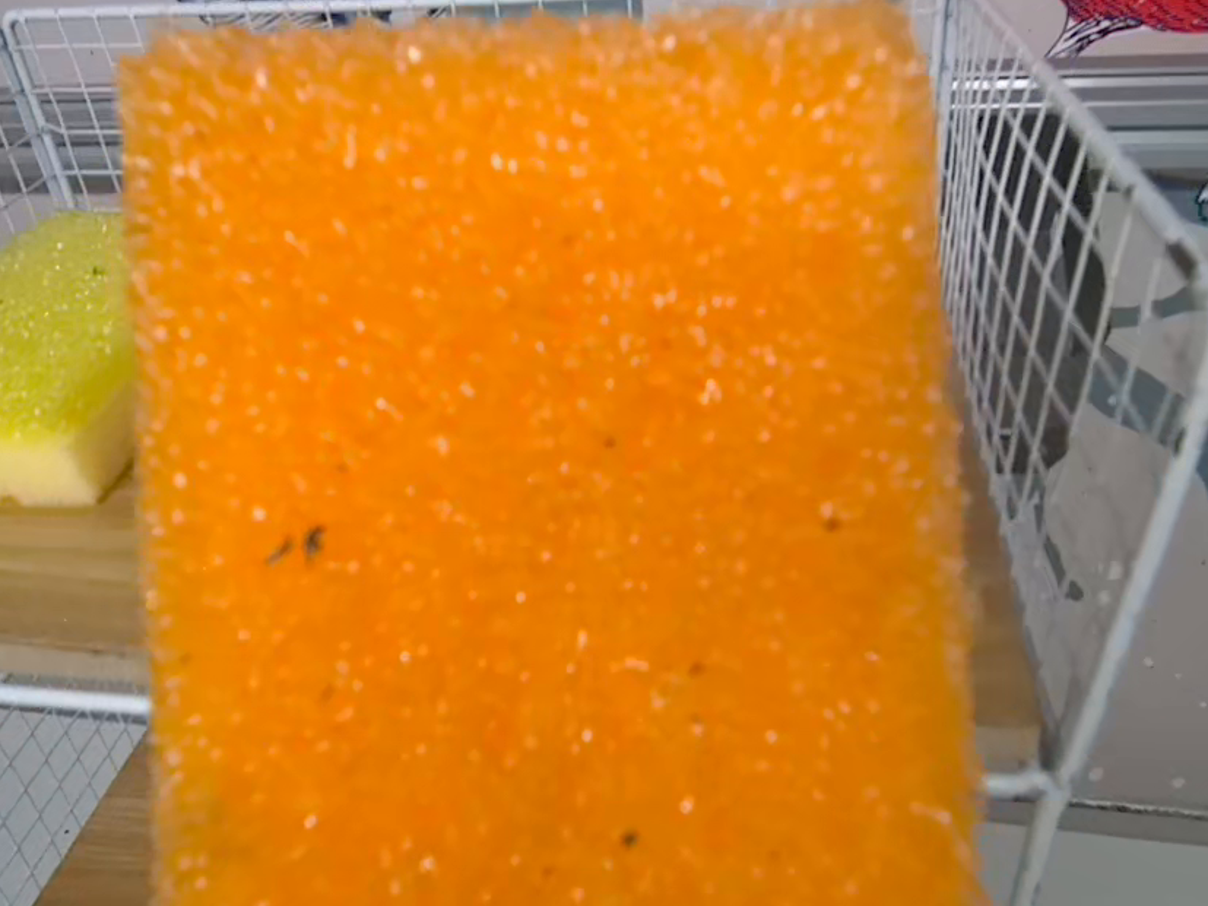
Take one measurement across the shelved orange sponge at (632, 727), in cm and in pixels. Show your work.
Physical span ≈ 6.6 cm
Opposite edges: (154, 749), (967, 712)
Apparent span = sqrt((967 - 154)^2 + (749 - 712)^2) = 814 px
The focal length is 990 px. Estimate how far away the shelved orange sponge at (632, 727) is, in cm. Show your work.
Depth = focal length * physical span / apparent span = 990 * 6.6 / 814 = 8.0 cm
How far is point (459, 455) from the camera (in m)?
0.08
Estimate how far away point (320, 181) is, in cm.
7.9
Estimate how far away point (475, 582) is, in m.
0.08
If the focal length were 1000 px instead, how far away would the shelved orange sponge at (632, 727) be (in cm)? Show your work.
Depth = focal length * physical span / apparent span = 1000 * 6.6 / 814 = 8.1 cm
